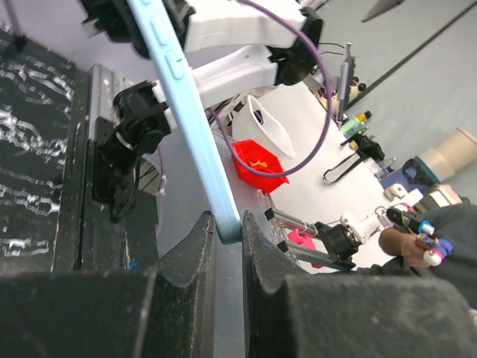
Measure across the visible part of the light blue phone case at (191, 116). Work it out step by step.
True span: about 1.2 cm
Edge pixels: (177, 123), (203, 112)
Span in the image = sqrt((203 - 177)^2 + (123 - 112)^2) = 28 px
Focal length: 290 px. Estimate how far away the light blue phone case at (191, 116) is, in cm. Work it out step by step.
Distance = focal length * true span / span in the image = 290 * 1.2 / 28 = 12.4 cm
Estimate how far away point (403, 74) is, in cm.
251.5
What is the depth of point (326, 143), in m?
2.469
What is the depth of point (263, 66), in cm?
45.3
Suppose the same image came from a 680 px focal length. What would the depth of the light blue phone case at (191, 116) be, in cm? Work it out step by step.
Distance = focal length * true span / span in the image = 680 * 1.2 / 28 = 29.1 cm
